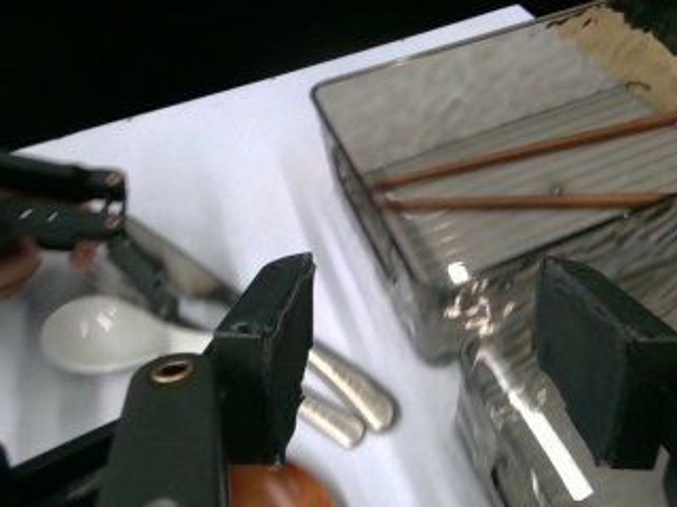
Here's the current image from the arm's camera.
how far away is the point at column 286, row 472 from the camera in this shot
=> Approx. 201 mm.
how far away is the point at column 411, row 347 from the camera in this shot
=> Approx. 240 mm.
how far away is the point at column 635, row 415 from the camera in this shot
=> Approx. 68 mm.
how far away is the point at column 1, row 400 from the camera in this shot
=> Approx. 265 mm.
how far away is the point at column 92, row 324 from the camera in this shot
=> Approx. 263 mm.
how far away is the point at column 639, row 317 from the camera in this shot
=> Approx. 69 mm.
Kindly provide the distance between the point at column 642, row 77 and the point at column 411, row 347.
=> Approx. 284 mm.
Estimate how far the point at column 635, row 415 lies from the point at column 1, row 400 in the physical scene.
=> Approx. 307 mm.
